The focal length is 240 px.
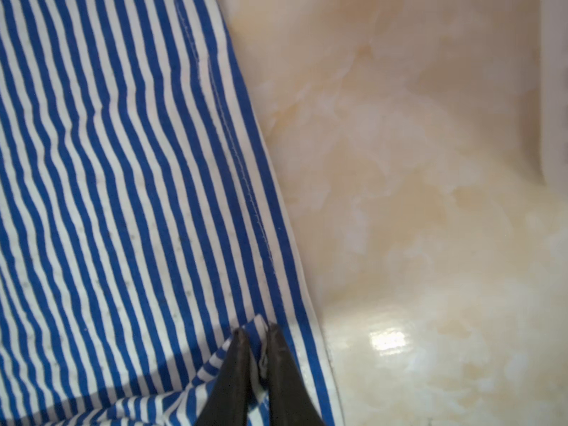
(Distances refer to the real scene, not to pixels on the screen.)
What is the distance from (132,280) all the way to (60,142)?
72mm

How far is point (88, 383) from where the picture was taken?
0.116m

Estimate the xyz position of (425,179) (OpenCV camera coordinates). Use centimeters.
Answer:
(5.7, -1.3, 10.6)

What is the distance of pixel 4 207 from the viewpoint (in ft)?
0.348

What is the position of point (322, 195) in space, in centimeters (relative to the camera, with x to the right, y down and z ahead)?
(1.6, -0.8, 10.6)

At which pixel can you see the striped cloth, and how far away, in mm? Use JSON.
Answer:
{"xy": [91, 185], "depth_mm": 105}

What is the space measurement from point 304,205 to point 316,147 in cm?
2.4

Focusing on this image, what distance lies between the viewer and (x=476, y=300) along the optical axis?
4.39 inches

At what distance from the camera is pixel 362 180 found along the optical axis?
0.106 meters

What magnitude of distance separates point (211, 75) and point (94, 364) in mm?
146

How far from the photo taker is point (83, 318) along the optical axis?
112 mm

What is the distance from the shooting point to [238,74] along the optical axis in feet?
0.325

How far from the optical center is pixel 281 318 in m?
0.112

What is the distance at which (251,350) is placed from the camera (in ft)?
0.349
